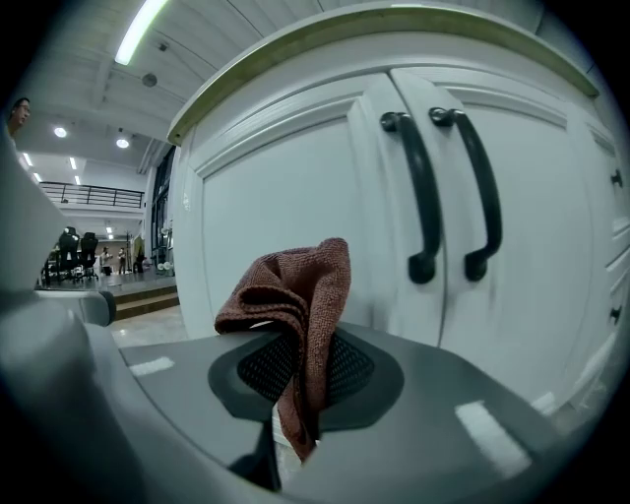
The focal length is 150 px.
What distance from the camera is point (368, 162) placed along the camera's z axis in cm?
9.6

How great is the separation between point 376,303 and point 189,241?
0.238 m

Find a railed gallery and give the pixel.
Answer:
(99, 194)

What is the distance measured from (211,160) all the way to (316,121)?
0.145 meters

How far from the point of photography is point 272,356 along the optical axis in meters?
0.068

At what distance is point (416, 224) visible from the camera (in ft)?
0.280

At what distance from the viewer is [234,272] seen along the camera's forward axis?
0.147m

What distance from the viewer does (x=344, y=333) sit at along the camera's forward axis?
0.078 metres

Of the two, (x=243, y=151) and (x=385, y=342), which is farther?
(x=243, y=151)

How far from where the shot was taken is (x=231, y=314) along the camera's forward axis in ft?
0.258

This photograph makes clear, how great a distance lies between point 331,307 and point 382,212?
2.75 inches

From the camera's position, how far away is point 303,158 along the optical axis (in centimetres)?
11.7

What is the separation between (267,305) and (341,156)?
120mm

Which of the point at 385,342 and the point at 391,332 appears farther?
the point at 391,332

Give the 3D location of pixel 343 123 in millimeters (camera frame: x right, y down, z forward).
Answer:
(24, -104, 103)

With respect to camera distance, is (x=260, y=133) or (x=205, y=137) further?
(x=205, y=137)

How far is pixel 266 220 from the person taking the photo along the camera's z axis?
131 mm

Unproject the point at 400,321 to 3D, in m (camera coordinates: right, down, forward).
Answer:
(0.060, 0.052, 0.090)
